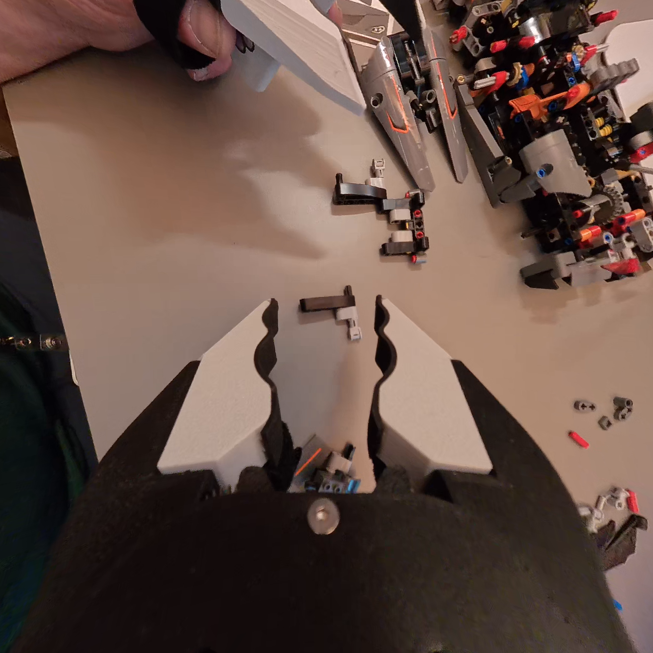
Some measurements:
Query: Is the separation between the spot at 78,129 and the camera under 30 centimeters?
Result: yes
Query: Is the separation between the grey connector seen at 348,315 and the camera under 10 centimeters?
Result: no
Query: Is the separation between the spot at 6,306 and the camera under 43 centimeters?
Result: yes
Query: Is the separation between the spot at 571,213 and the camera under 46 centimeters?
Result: yes
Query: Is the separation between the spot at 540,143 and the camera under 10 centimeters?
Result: no
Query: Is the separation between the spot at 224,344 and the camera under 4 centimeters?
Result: no
